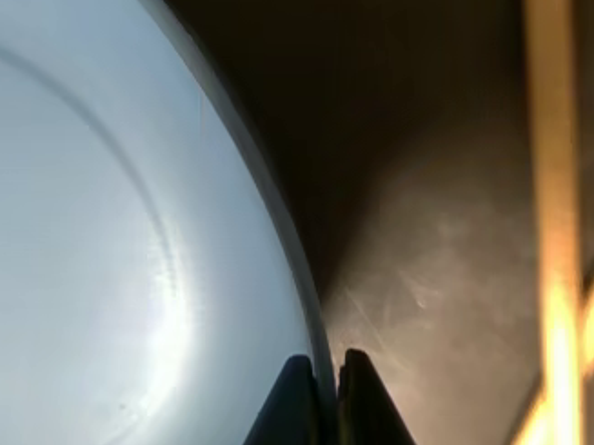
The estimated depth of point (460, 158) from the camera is 12.1 cm.
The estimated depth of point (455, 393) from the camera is 14.0 cm.
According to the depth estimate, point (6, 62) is 12.4 cm from the camera.
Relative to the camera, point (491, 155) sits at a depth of 12.0 cm.
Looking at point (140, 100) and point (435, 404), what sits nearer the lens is point (140, 100).
